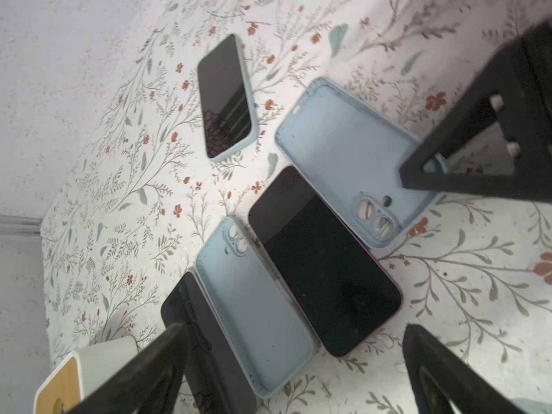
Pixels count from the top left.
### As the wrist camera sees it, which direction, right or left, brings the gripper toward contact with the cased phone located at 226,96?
left

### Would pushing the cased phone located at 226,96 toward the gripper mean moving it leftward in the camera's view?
no

